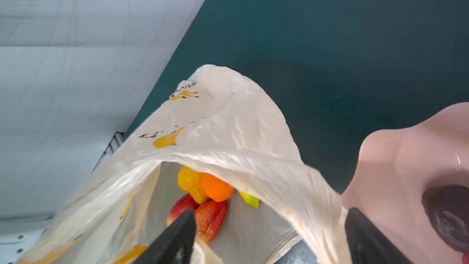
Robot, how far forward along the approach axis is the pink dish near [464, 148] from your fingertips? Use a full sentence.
The axial distance from the jaws to the pink dish is 11.7 cm.
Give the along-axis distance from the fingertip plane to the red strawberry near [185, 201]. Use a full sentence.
The forward offset of the red strawberry near [185, 201] from the gripper's fingertips along the gripper's pointing direction is 20.9 cm.
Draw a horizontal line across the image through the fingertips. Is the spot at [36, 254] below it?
Yes.
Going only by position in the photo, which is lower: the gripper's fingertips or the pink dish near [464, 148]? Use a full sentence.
The gripper's fingertips are lower in the photo.
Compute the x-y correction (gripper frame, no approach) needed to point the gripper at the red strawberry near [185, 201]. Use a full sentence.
The sideways and vertical offset from the gripper's axis to the red strawberry near [185, 201] is 15.9 cm left and 23.1 cm down.
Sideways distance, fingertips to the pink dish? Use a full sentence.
The lateral move that lines the hand up with the pink dish is 22.8 cm right.
